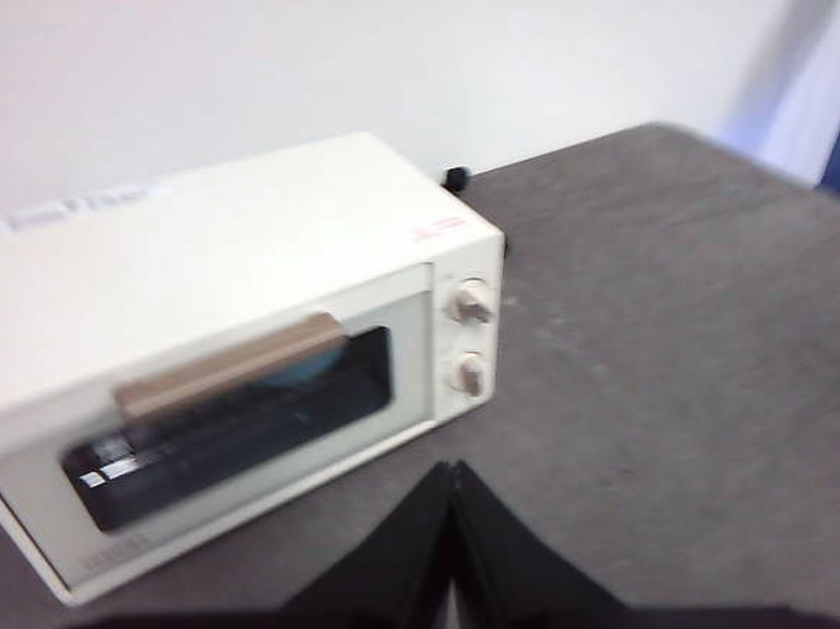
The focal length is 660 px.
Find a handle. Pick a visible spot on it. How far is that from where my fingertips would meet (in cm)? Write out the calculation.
Where the fingertips would meet: at (455, 508), depth ~ 12.3 cm
Handle: at (146, 398), depth ~ 36.7 cm
Ahead = object depth - fingertip depth = 36.7 - 12.3 = 24.4 cm
Right of the fingertips ~ -16.9 cm
Down from the fingertips ~ -0.2 cm
Distance = sqrt(ahead**2 + right**2 + down**2) = sqrt(24.4**2 + (-16.9)**2 + (-0.2)**2) = 29.7 cm
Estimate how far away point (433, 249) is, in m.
0.457
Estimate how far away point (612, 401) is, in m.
0.636
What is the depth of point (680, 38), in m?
1.071
